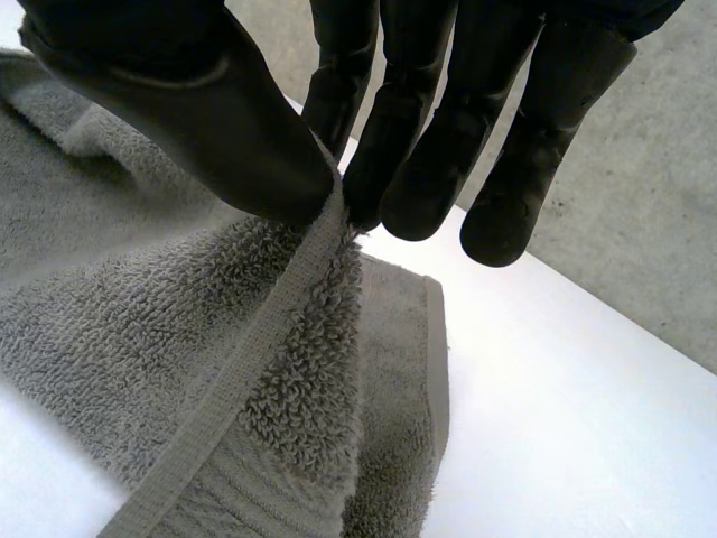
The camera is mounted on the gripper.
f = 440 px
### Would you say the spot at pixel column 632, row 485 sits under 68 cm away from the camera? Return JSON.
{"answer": true}

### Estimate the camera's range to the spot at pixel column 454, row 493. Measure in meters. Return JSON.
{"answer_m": 0.242}

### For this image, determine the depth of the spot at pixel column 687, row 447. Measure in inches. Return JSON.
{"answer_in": 14.5}

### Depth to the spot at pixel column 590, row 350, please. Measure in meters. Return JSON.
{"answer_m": 0.447}

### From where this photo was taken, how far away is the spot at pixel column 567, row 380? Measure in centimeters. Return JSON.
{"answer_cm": 38.2}

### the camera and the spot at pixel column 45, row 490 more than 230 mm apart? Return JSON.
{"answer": false}

